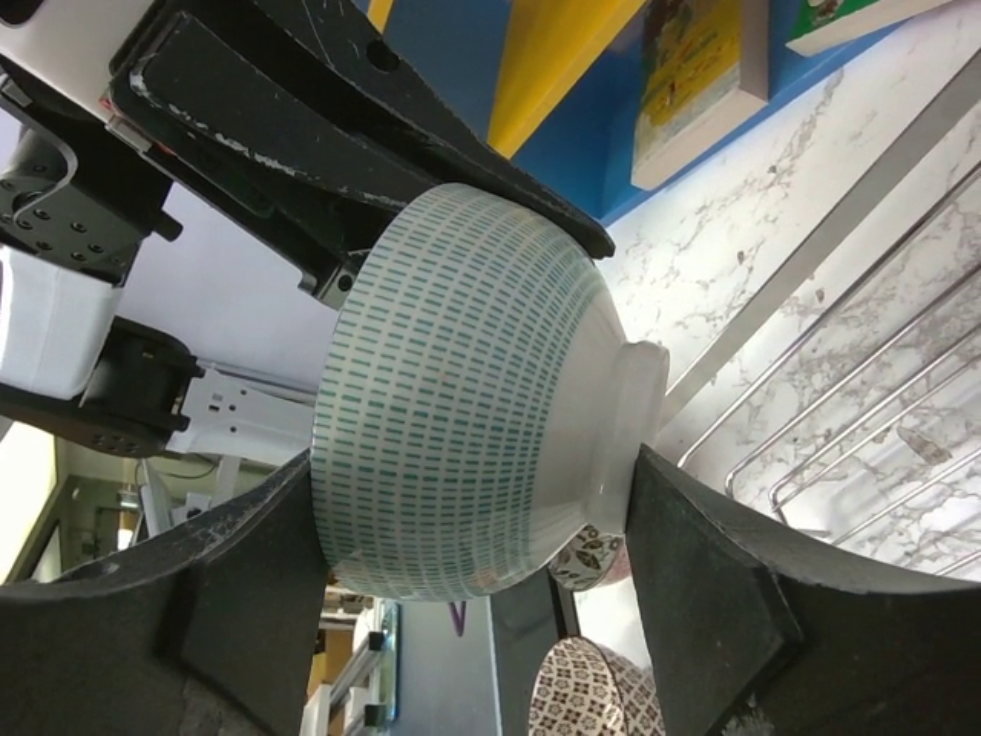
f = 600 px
What's the actual width across the pale blue-green patterned bowl @ column 488, row 405? A rough figure will do. Use a full sentence.
Answer:
To grasp the pale blue-green patterned bowl @ column 488, row 405, the gripper must open about 7cm.
How far does the camera sit from the pale blue-green patterned bowl @ column 488, row 405? A rough figure will do. Use a full sentence.
Answer:
The photo places the pale blue-green patterned bowl @ column 488, row 405 at a depth of 12cm.
